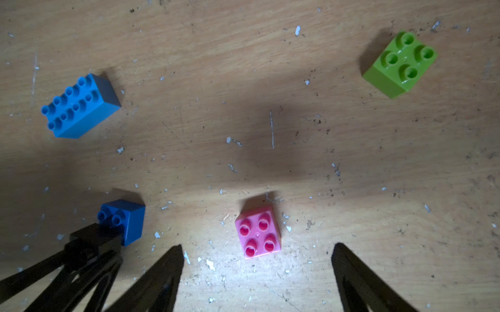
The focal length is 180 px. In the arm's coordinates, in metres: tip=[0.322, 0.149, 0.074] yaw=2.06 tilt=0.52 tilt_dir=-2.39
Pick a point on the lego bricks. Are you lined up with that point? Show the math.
Lego bricks: at (257, 232)
Spot straight below the gripper: (261, 225)
Offset right in the image ≈ -0.003 m
Offset up in the image ≈ -0.006 m
Image right, in the arm's axes = (cos(yaw), sin(yaw)) = (cos(2.06), sin(2.06)) = (-0.470, 0.883)
Image up, in the arm's axes = (-sin(yaw), cos(yaw)) = (-0.883, -0.470)
Move = offset right * image right + offset up * image up = -0.003 * (-0.470, 0.883) + (-0.006) * (-0.883, -0.470) = (0.007, 0.000) m
New position = tip + move = (0.322, 0.149) + (0.007, 0.000) = (0.329, 0.149) m
Length of the move = sqrt(0.007^2 + 0.000^2) = 0.007 m
Lined up (within 0.02 m)? 0.007 < 0.02, so yes
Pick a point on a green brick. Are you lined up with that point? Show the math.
Green brick: at (400, 63)
Spot straight below the gripper: (261, 225)
Offset right in the image ≈ 0.102 m
Offset up in the image ≈ 0.115 m
Image right, in the arm's axes = (cos(yaw), sin(yaw)) = (cos(2.06), sin(2.06)) = (-0.470, 0.883)
Image up, in the arm's axes = (-sin(yaw), cos(yaw)) = (-0.883, -0.470)
Move = offset right * image right + offset up * image up = 0.102 * (-0.470, 0.883) + 0.115 * (-0.883, -0.470) = (-0.149, 0.036) m
New position = tip + move = (0.322, 0.149) + (-0.149, 0.036) = (0.173, 0.185) m
Length of the move = sqrt((-0.149)^2 + 0.036^2) = 0.153 m
Lined up (within 0.02 m)? 0.153 >= 0.02, so no
